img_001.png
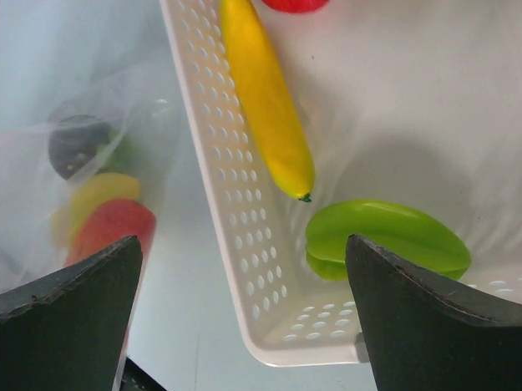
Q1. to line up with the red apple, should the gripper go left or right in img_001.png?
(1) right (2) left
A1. 2

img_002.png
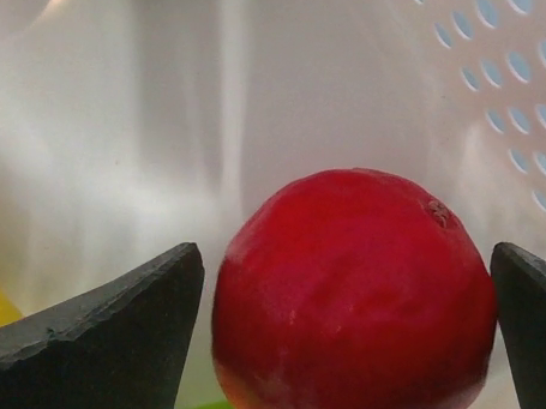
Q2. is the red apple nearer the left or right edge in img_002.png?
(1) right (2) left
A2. 1

